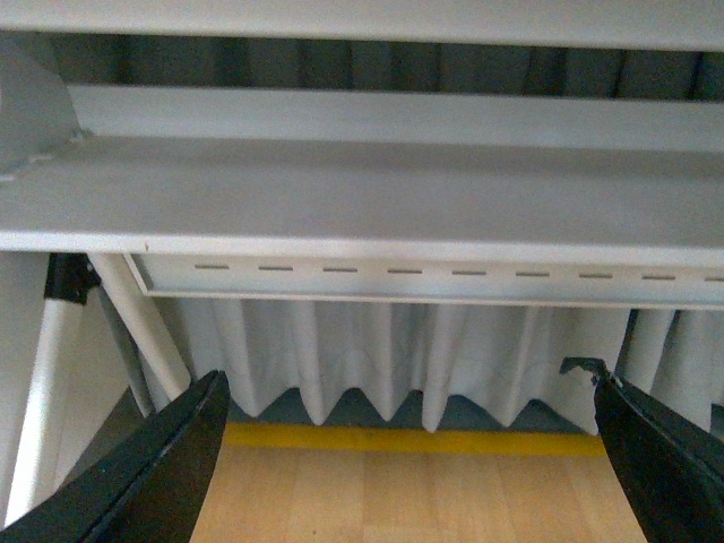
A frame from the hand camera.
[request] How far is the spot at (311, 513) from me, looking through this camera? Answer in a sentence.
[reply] The camera is separated from the spot at (311, 513) by 70.2 centimetres.
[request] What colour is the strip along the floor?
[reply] The strip along the floor is yellow.
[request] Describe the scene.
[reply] A wide, empty white shelf-like surface runs across the view, with a row of slots below its front edge. Pleated fabric hangs beneath it above a wooden floor, and there are white poles on the left. Parts of the gripper show at the lower edges.
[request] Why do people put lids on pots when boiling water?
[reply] A lid keeps the heat in, so the water boils sooner.
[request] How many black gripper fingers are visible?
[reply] Two black gripper fingers are visible.
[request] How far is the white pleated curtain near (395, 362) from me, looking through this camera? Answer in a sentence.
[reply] Along the camera's viewing axis, the white pleated curtain near (395, 362) is 72.9 centimetres out.
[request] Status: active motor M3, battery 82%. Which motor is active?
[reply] The active motor is M3.
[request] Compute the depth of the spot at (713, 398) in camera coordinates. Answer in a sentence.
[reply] The distance between the camera and the spot at (713, 398) comes out to 73.1 centimetres.
